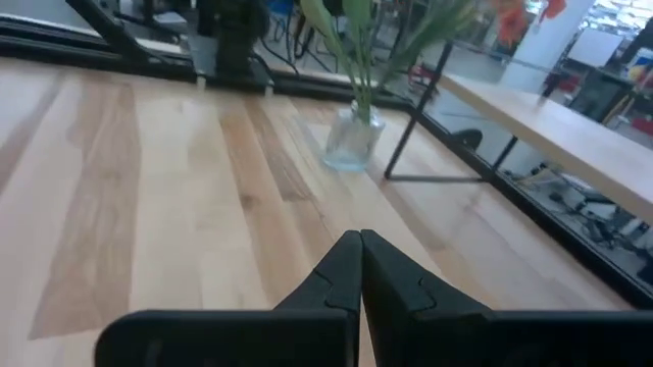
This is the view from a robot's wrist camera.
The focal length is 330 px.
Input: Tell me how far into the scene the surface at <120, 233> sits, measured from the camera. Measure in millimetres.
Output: about 250 millimetres
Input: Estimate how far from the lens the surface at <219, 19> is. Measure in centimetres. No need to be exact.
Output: about 49 centimetres
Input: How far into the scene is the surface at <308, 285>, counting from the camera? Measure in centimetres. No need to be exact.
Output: about 7 centimetres
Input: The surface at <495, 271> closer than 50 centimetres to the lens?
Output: yes
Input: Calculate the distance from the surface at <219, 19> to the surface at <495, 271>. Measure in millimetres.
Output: about 502 millimetres
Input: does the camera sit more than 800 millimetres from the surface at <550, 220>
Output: no
